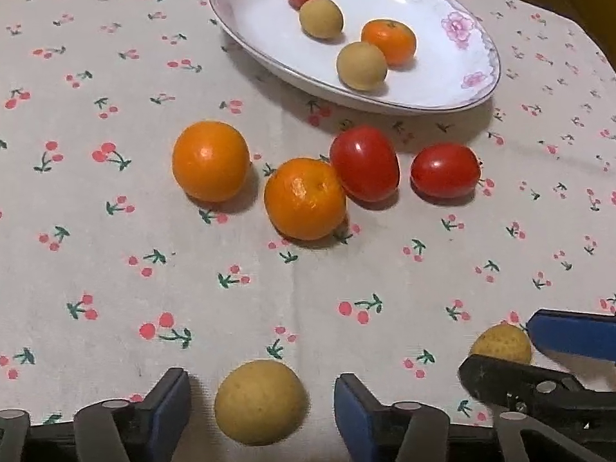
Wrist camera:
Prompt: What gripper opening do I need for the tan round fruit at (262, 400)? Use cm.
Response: ~3.2 centimetres

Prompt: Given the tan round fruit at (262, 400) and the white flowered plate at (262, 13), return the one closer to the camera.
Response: The tan round fruit

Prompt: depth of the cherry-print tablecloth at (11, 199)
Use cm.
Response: ~19.3 centimetres

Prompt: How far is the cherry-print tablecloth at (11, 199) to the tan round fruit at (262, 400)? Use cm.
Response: ~14.1 centimetres

